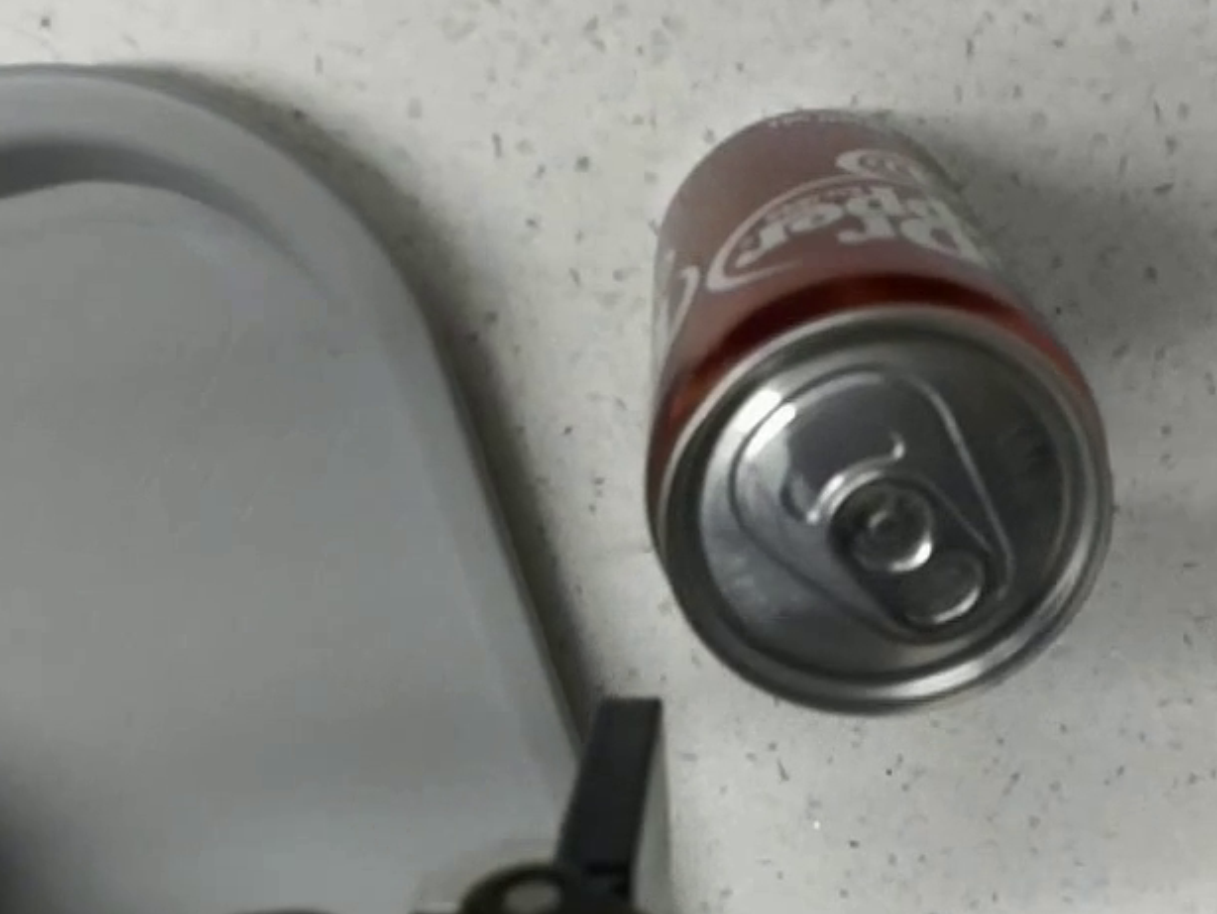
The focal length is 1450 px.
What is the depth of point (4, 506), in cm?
27.0
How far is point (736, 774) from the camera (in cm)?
31.5
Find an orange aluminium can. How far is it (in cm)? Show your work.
Position in the image: (881, 484)
Opposite edges: (659, 550), (1022, 297)
Apparent size = √((1022 - 659)² + (550 - 297)²) = 442 px
Physical size ≈ 4.9 cm
Distance from the camera = focal length · physical size / apparent size = 1450 · 4.9 / 442 = 16.1 cm
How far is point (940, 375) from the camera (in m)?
0.155
